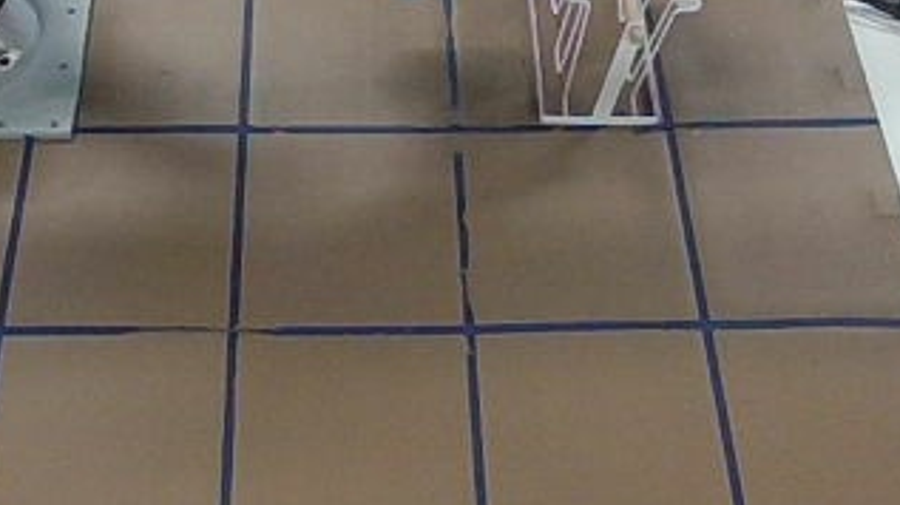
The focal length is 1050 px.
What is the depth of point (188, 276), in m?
1.090
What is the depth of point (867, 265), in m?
1.087
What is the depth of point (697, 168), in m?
1.150
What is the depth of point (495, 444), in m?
1.003
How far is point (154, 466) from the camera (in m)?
0.996
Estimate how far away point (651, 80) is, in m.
1.199
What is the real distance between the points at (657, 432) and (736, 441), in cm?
7.5
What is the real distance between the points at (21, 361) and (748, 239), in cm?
76.2
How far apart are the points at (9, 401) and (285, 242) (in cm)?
31.7
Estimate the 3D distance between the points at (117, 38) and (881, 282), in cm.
88.3
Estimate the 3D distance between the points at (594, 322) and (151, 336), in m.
0.448
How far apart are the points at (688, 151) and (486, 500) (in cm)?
45.1
